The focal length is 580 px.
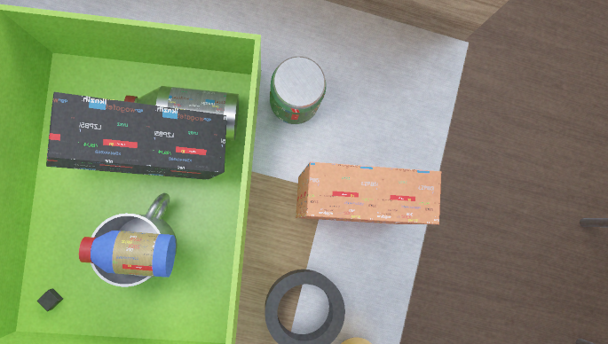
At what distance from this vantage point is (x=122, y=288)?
2.668ft

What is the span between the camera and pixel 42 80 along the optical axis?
80.7cm

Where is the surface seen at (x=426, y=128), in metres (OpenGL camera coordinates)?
(0.186, 0.067, -0.868)

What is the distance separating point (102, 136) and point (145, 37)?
146 millimetres

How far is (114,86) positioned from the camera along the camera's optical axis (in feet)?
2.746

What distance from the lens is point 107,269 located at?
0.671m

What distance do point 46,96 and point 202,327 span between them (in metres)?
0.392

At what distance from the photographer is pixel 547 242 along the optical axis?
180.3 centimetres

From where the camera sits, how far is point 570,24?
1.874 meters

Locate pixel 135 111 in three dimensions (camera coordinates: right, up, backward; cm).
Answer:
(-19.3, 7.0, -67.4)

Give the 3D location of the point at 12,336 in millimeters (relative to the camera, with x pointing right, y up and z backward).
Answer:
(-376, -213, -766)

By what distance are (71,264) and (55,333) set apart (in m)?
0.094

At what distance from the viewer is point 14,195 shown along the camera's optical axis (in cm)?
75.4

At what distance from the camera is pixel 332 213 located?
2.089ft

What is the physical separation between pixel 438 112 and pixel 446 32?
6.40 inches

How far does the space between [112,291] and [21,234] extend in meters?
0.140

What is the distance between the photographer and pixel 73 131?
643 millimetres
